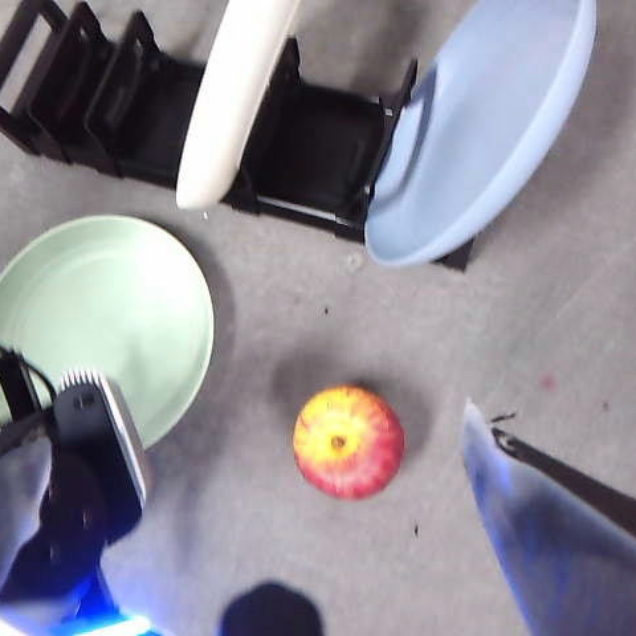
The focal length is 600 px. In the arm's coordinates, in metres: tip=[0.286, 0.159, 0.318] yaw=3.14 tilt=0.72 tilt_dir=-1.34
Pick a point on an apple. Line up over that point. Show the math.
Apple: at (350, 441)
Where the gripper would land: (345, 490)
Gap right in the image ≈ 0.008 m
Gap up in the image ≈ 0.026 m
Image right, in the arm's axes = (cos(yaw), sin(yaw)) = (cos(3.14), sin(3.14)) = (-1.000, 0.002)
Image up, in the arm's axes = (-sin(yaw), cos(yaw)) = (-0.002, -1.000)
Move = gap right · image right + gap up · image up = 0.008 · (-1.000, 0.002) + 0.026 · (-0.002, -1.000) = (-0.008, -0.026) m
New position = tip + move = (0.286, 0.159) + (-0.008, -0.026) = (0.278, 0.133) m
Distance to move = √((-0.008)² + (-0.026)²) = 0.027 m
Lined up before moving (within 0.02 m)? 0.027 ≥ 0.02, so no
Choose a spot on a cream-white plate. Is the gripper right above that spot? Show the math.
Cream-white plate: at (232, 92)
Where the gripper would land: (345, 490)
Gap right in the image ≈ -0.040 m
Gap up in the image ≈ 0.195 m
Image right, in the arm's axes = (cos(yaw), sin(yaw)) = (cos(3.14), sin(3.14)) = (-1.000, 0.002)
Image up, in the arm's axes = (-sin(yaw), cos(yaw)) = (-0.002, -1.000)
Move = gap right · image right + gap up · image up = -0.040 · (-1.000, 0.002) + 0.195 · (-0.002, -1.000) = (0.040, -0.195) m
New position = tip + move = (0.286, 0.159) + (0.040, -0.195) = (0.326, -0.036) m
Distance to move = √(0.040² + (-0.195)²) = 0.199 m
Lined up (within 0.02 m)? 0.199 ≥ 0.02, so no
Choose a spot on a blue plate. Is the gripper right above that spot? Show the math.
Blue plate: at (492, 126)
Where the gripper would land: (345, 490)
Gap right in the image ≈ 0.099 m
Gap up in the image ≈ 0.199 m
Image right, in the arm's axes = (cos(yaw), sin(yaw)) = (cos(3.14), sin(3.14)) = (-1.000, 0.002)
Image up, in the arm's axes = (-sin(yaw), cos(yaw)) = (-0.002, -1.000)
Move = gap right · image right + gap up · image up = 0.099 · (-1.000, 0.002) + 0.199 · (-0.002, -1.000) = (-0.099, -0.199) m
New position = tip + move = (0.286, 0.159) + (-0.099, -0.199) = (0.187, -0.040) m
Distance to move = √((-0.099)² + (-0.199)²) = 0.222 m
Lined up (within 0.02 m)? 0.222 ≥ 0.02, so no
